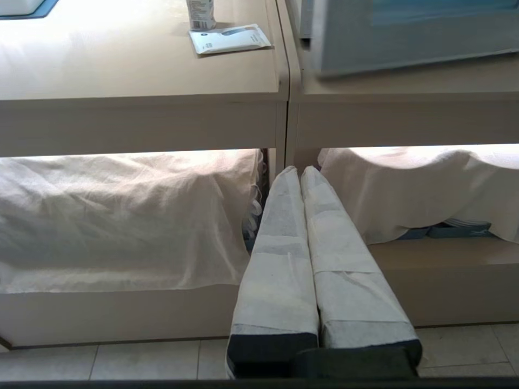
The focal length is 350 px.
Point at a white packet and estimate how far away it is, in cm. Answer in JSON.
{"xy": [241, 38], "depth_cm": 58.1}
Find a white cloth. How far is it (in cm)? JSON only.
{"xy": [119, 222], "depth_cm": 79.5}
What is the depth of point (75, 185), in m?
0.790
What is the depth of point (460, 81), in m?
0.512
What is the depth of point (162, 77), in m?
0.506
